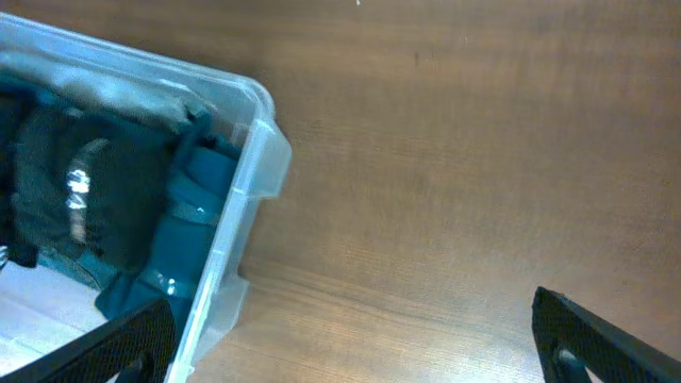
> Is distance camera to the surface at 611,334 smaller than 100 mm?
Yep
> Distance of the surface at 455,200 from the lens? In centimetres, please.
~37.7 cm
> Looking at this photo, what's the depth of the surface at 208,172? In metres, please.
~0.300 m
